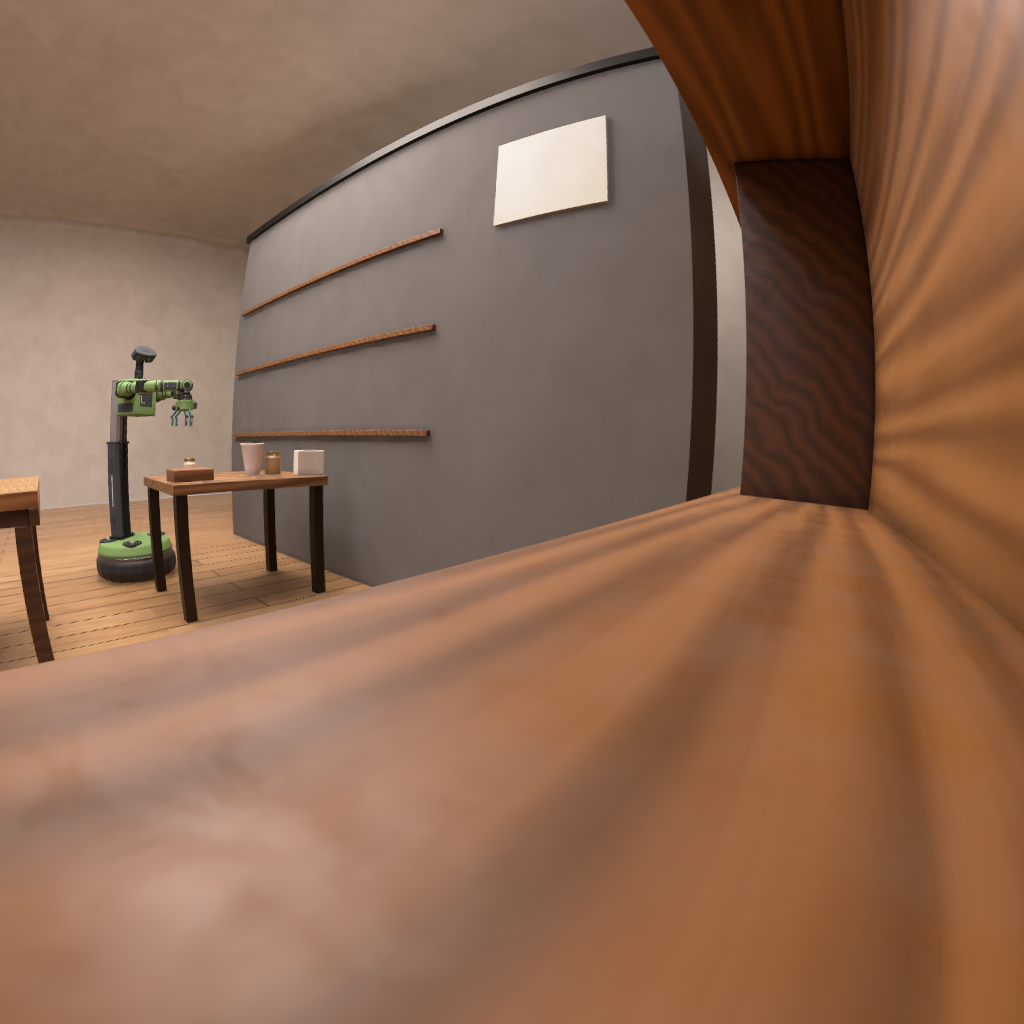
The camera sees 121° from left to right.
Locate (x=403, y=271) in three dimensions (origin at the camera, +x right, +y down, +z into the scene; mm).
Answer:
(-610, -1353, 2445)

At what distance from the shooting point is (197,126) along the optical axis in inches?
120.43

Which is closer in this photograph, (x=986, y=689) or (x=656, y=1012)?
(x=656, y=1012)

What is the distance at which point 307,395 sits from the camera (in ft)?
10.020

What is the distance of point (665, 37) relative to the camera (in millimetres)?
398

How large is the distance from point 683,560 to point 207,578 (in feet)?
10.342

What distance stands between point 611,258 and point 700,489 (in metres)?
1.029

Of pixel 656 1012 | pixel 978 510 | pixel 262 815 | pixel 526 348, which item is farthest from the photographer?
pixel 526 348

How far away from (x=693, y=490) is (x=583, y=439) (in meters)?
0.488

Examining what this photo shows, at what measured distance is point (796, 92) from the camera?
1.434 ft

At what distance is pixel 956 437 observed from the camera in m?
0.236

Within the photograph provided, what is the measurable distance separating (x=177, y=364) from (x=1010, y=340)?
27.408 feet

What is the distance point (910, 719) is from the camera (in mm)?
84

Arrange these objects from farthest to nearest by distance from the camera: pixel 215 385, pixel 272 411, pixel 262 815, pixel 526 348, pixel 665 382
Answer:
pixel 215 385, pixel 272 411, pixel 526 348, pixel 665 382, pixel 262 815

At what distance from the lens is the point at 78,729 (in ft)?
0.214

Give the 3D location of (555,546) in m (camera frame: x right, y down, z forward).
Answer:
(0.026, 0.021, 0.287)

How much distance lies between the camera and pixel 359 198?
104.27 inches

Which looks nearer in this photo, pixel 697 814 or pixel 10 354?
pixel 697 814

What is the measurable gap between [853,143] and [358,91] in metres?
4.614

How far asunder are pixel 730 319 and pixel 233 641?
3875 mm

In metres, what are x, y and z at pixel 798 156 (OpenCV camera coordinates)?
(0.521, -0.647, 0.601)

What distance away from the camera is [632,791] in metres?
0.074

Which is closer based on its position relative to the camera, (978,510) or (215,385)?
(978,510)
